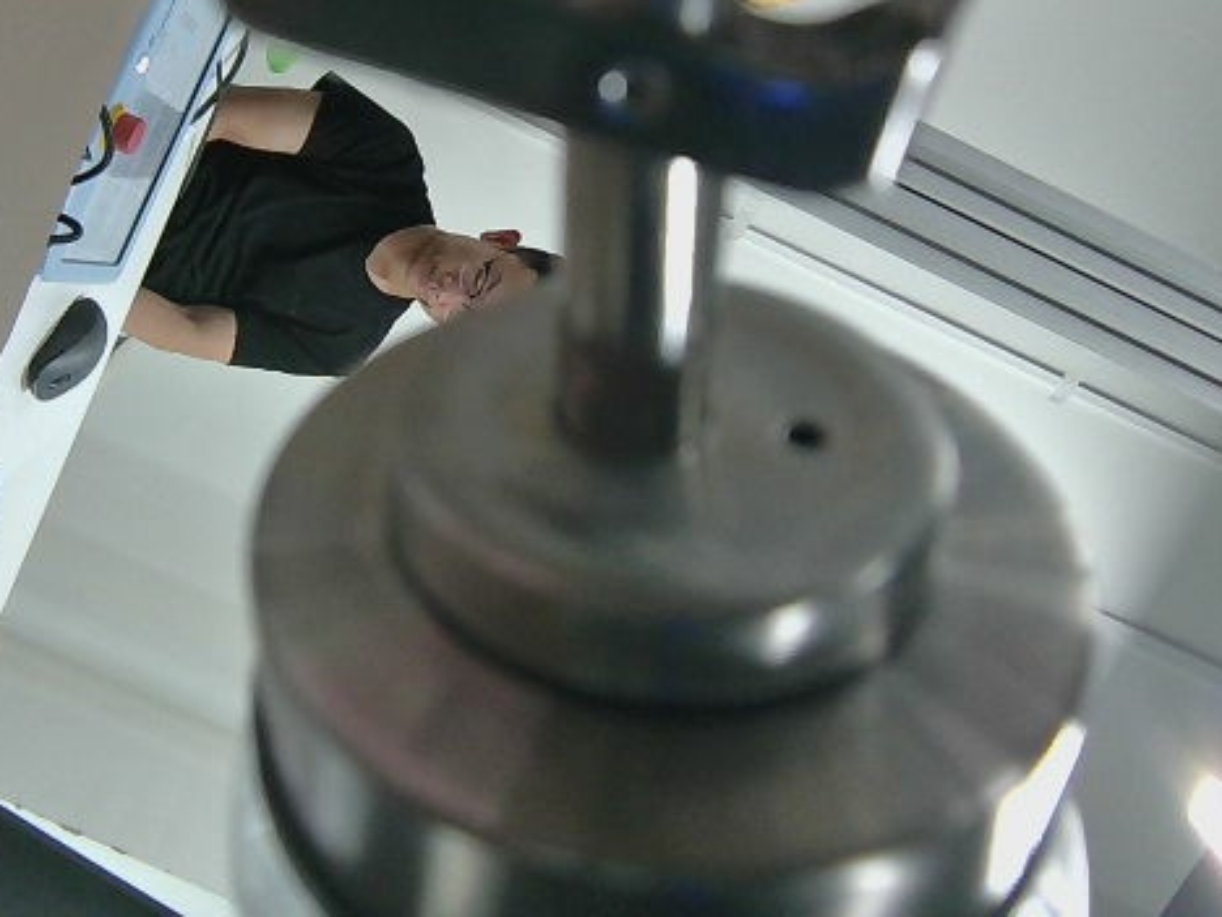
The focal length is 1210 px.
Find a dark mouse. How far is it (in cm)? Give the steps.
Location: (74, 343)
Edge pixels: (35, 396), (101, 312)
Apparent size = sqrt((101 - 35)**2 + (396 - 312)**2) = 107 px
Physical size ~ 9.5 cm
Depth = focal length * physical size / apparent size = 1210 * 9.5 / 107 = 107.4 cm
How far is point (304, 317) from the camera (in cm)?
191.4
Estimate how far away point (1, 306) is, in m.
0.590
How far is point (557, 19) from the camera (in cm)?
11.0
